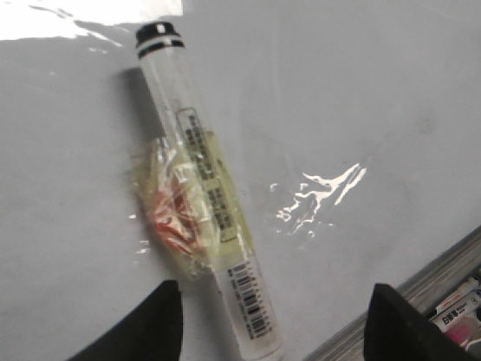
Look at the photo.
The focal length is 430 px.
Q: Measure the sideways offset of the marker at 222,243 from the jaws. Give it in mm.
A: Close to 17 millimetres to the left.
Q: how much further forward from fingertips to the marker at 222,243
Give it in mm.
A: 28 millimetres more.
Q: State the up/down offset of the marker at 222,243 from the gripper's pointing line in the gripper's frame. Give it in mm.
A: Target offset 7 millimetres up.
